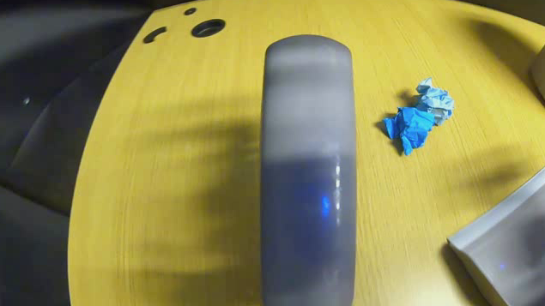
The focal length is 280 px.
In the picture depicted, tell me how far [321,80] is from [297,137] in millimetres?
31

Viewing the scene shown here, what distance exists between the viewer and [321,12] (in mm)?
379

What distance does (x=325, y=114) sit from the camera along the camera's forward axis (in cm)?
10.7

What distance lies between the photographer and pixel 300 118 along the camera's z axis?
107 millimetres

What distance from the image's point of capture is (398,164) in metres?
0.235

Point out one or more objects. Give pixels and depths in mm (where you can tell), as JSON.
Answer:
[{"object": "wooden desktop", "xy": [171, 210], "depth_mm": 238}, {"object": "dustpan", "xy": [540, 257]}, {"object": "small grey broom", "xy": [306, 193], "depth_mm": 99}]

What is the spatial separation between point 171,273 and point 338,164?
192mm

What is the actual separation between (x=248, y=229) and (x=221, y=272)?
1.89 inches

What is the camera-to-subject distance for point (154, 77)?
0.339m

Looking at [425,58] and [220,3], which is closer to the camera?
[425,58]

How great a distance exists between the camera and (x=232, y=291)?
195 mm

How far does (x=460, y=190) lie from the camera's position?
213 mm

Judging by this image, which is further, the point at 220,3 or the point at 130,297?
the point at 220,3

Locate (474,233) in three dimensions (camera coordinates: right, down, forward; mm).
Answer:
(181, 79, 189)

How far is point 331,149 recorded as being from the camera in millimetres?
104

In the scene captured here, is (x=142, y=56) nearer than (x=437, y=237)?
No

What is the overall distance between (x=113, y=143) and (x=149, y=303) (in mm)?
204

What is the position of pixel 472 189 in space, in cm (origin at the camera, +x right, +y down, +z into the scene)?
(19.2, 3.5, 21.2)
